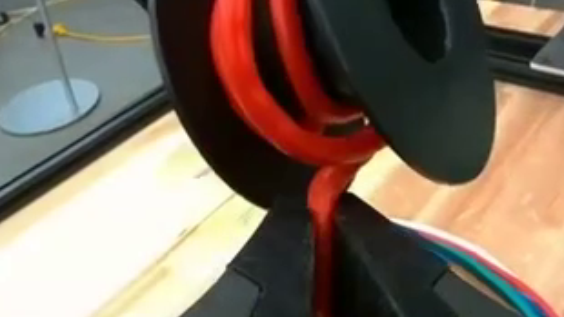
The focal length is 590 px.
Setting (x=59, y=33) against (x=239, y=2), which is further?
(x=59, y=33)

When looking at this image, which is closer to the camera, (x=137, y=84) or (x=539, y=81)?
(x=539, y=81)

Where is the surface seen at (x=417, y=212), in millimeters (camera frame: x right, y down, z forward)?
(99, 39, 443)

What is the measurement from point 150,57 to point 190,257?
7.681ft

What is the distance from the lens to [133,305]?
15.48 inches

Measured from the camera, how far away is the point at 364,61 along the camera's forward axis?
0.090 m

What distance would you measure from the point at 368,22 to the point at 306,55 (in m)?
0.012

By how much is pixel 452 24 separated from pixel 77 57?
2855 millimetres

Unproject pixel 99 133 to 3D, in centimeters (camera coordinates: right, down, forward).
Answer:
(-17.0, -2.3, 53.7)

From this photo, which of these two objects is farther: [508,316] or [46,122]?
[46,122]

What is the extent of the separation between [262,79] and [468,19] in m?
0.054

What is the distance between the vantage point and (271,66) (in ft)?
0.314

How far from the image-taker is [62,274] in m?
0.422

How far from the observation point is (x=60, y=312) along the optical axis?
0.394m

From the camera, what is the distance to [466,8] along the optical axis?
12.5cm

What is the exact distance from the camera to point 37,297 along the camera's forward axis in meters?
0.406

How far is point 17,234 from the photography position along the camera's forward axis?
1.510 feet

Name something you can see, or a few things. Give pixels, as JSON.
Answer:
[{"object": "red cord", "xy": [321, 223]}]
